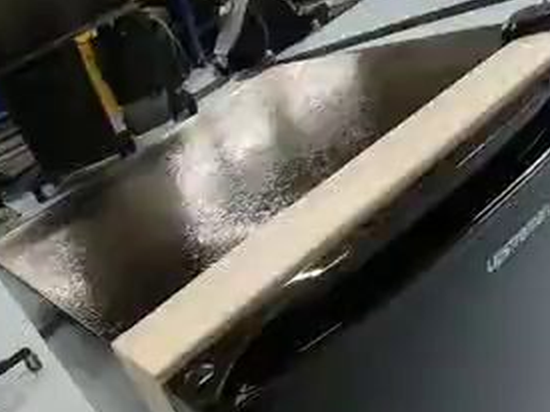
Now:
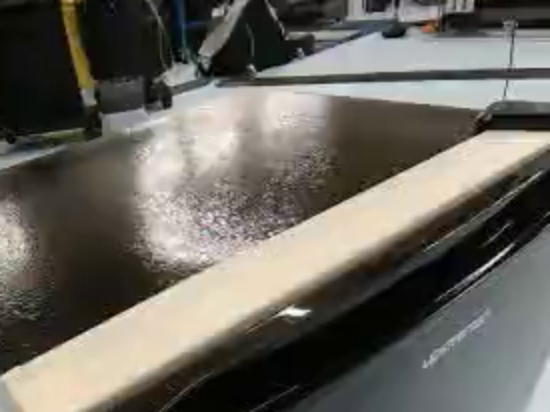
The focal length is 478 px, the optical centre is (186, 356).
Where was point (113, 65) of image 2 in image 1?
[135, 87]
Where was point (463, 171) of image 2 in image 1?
[493, 82]
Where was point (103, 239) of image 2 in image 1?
[168, 225]
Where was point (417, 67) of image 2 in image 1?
[441, 4]
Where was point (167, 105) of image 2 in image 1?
[192, 110]
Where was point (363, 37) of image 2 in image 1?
out of view
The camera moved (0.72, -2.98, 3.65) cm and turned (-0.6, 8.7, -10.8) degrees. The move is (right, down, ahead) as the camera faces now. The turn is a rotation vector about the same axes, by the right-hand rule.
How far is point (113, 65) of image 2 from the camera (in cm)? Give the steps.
In image 1: (135, 87)
Lens distortion: small
Without the rotation = (135, 87) rotated by (0.6, -8.7, 10.8) degrees = (114, 63)
Disparity in y = 63 - 65 = -2 px, too small to triangulate
Depth by eye ≈ 395.2 cm
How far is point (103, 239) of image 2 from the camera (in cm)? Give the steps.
In image 1: (168, 225)
Lens distortion: small
Without the rotation = (168, 225) rotated by (0.6, -8.7, 10.8) degrees = (121, 210)
Disparity in y = 210 - 239 = -29 px
Pixels from centre = 210 - 356 = -146 px
Depth = (focal length · move down - pixels from centre · move ahead) / disparity = (478 · (-2.98) - (-146) · 3.65) / (-29) = (-1424.44 - (-532.9)) / (-29) = -891.54 / (-29) = 30.7 cm
